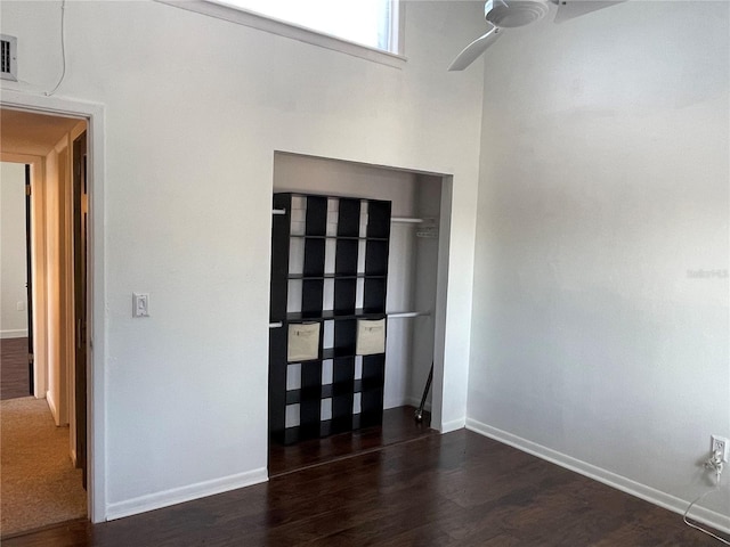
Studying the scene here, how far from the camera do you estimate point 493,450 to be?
13.1 feet

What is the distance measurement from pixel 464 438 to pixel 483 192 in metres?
1.88

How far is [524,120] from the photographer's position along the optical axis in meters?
3.97

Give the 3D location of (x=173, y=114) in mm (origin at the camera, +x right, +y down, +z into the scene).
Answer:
(-984, -820, 2875)

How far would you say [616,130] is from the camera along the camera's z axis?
342 centimetres

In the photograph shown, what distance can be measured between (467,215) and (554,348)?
1.19 m

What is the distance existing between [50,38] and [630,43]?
3137mm

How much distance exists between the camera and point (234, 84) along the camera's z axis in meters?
3.06

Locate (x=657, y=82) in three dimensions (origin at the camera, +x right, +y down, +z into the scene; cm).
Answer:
(169, -110, 322)

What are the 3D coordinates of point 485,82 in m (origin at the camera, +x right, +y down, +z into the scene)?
(0.92, -1.46, 4.25)

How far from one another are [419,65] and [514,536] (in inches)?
118

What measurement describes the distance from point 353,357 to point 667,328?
2.17 m

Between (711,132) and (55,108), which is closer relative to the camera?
(55,108)

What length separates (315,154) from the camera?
3412 millimetres

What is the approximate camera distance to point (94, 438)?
9.09 feet

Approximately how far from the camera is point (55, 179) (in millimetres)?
4137

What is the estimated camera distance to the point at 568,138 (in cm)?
369

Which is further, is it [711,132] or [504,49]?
[504,49]

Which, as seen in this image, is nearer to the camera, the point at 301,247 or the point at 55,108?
the point at 55,108

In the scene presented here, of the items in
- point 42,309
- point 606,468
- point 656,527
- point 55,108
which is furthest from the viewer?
point 42,309

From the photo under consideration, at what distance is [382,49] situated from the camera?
146 inches

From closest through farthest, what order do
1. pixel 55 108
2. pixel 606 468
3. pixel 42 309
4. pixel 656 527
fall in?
pixel 55 108
pixel 656 527
pixel 606 468
pixel 42 309

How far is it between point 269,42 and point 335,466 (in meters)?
2.63
